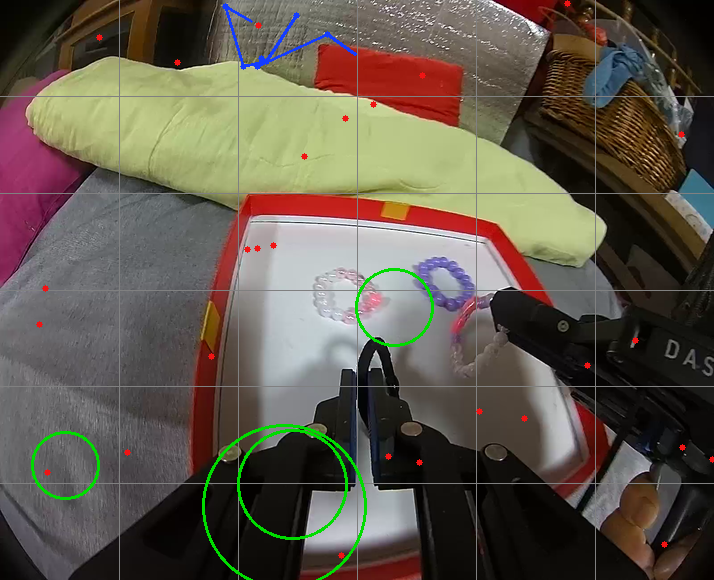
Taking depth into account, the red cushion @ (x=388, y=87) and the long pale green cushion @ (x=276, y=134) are 54.2 cm apart.
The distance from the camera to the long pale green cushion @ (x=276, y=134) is 21.9 cm.
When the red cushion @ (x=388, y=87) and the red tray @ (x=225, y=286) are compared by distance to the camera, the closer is the red tray.
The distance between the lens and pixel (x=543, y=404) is 16.8 cm.
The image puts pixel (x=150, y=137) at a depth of 16.3 cm.
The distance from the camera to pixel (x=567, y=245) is 30.7 cm.
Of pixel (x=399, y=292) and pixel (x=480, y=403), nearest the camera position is pixel (x=480, y=403).
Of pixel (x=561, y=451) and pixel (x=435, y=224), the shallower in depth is pixel (x=561, y=451).
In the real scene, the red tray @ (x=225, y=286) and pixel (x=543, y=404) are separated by 24.8 cm, point to point.
